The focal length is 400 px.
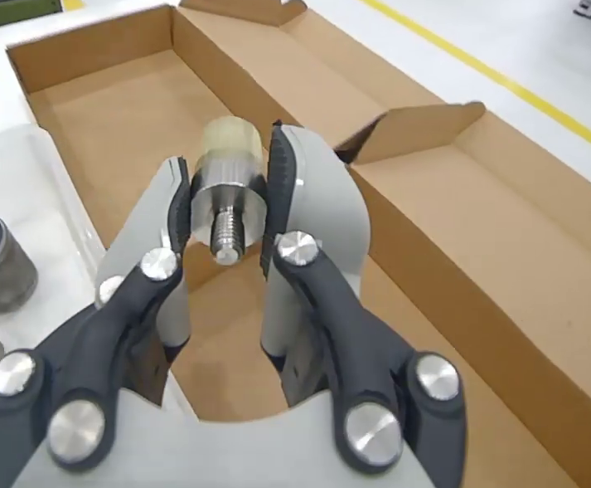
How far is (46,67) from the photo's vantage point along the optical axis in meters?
0.41

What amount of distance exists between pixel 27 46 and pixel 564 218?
615 millimetres

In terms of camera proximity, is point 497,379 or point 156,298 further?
point 497,379

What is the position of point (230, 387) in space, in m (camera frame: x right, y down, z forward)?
(-0.049, 0.104, 0.311)

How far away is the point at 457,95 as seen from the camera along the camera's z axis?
4.949 feet

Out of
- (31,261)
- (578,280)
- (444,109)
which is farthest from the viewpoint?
(444,109)

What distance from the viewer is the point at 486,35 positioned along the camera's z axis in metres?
1.81

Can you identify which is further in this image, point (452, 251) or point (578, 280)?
point (578, 280)

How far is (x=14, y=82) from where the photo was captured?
42.8cm

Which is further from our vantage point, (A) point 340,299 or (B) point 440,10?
(B) point 440,10

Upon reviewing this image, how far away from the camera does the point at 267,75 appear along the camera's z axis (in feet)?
1.34

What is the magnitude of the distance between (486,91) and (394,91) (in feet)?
4.15

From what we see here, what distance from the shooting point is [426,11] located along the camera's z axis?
1.87 m

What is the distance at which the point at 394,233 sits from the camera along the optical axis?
0.34 meters

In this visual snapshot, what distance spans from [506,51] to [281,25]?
1.62m

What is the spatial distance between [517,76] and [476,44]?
253 millimetres

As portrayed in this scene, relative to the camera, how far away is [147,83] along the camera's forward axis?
1.493 ft

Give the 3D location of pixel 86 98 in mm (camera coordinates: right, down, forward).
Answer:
(-251, -170, 427)

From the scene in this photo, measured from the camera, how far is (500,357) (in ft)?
1.05

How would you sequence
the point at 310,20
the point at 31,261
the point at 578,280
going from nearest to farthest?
1. the point at 31,261
2. the point at 578,280
3. the point at 310,20

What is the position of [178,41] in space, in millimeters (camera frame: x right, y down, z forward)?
(-155, -265, 475)

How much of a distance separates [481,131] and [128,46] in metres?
0.45

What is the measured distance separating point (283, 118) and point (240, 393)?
24.1 centimetres
